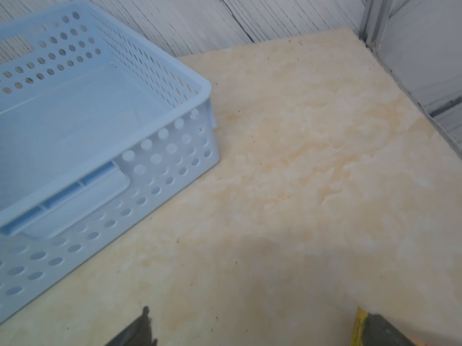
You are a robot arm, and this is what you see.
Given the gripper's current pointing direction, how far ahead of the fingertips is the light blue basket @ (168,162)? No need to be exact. Approx. 11 cm
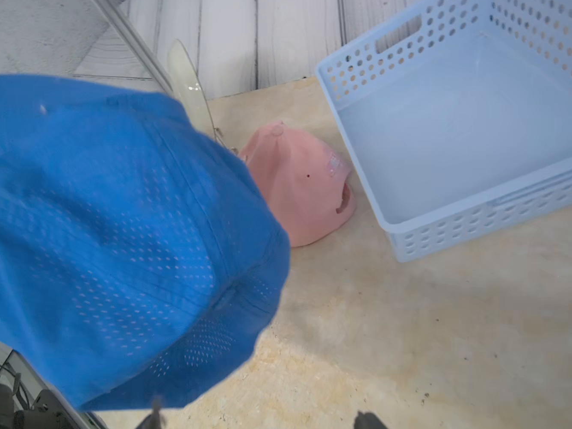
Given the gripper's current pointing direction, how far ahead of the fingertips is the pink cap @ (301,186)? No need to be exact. Approx. 29 cm
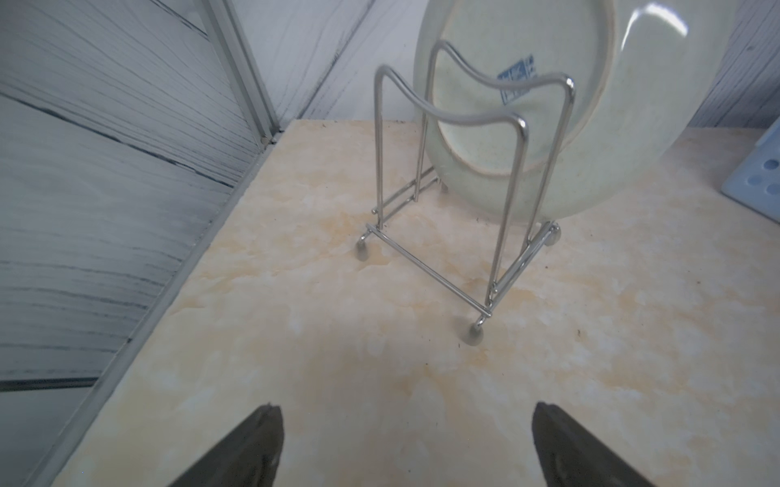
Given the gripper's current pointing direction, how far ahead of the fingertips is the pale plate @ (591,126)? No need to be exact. Approx. 9 cm
